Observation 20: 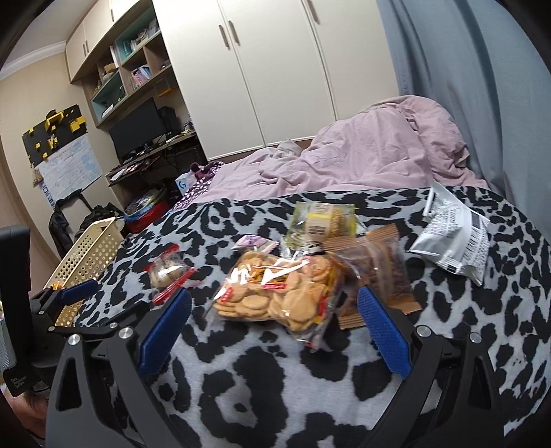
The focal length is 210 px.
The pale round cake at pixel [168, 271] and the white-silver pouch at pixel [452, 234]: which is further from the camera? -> the pale round cake
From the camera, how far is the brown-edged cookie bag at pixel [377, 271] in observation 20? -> 133mm
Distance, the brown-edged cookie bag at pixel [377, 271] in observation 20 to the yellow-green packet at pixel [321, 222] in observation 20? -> 69mm
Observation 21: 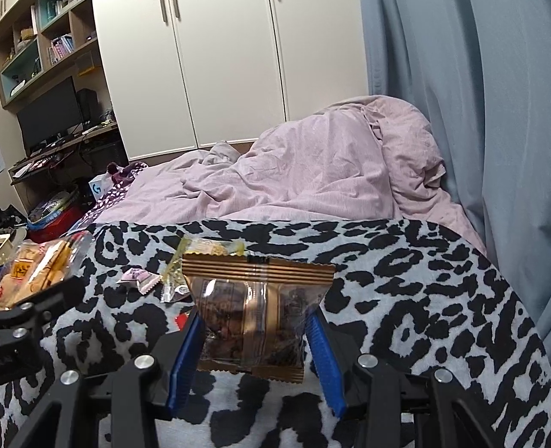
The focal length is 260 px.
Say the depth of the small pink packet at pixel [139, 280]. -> 228mm
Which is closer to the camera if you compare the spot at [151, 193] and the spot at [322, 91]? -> the spot at [151, 193]
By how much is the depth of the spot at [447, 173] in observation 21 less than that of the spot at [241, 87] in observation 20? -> 366mm
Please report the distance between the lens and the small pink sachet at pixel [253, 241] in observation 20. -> 218mm
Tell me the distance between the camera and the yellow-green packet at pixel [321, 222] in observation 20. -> 184mm
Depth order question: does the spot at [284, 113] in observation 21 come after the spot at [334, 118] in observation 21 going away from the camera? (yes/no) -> yes
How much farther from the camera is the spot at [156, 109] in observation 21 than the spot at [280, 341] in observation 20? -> 1006mm
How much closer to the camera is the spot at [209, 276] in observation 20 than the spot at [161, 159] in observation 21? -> 1085mm
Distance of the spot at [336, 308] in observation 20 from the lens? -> 143mm
